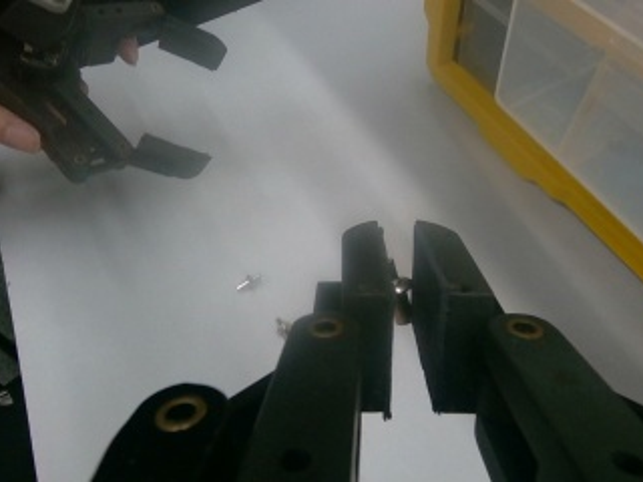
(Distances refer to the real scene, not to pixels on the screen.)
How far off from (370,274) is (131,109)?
36.6cm

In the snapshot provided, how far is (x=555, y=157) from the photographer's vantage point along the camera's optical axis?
10.47 inches

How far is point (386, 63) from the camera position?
0.378m

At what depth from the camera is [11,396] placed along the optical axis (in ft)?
1.300

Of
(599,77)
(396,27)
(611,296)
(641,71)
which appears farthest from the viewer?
(396,27)

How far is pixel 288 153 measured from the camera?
34.1 centimetres

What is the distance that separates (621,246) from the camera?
0.246 metres

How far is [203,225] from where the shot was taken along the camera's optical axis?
1.043 ft

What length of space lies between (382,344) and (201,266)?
0.787 feet

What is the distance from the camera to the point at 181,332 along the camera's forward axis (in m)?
0.280

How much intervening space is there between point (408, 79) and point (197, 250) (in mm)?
221

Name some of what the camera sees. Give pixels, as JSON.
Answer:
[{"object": "small silver screw", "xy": [398, 292]}]

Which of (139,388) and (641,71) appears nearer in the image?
(641,71)

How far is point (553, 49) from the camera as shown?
0.230m

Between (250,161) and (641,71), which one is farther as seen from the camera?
(250,161)

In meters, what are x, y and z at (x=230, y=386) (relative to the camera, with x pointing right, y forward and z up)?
(-0.053, 0.259, -0.085)

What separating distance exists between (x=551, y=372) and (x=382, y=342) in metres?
0.030

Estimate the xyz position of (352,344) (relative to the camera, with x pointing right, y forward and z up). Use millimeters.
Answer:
(5, 69, -16)
